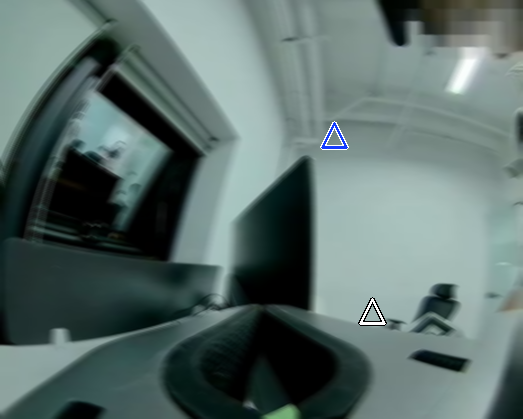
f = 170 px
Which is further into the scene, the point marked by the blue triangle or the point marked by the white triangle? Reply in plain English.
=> The more distant is the point marked by the blue triangle.
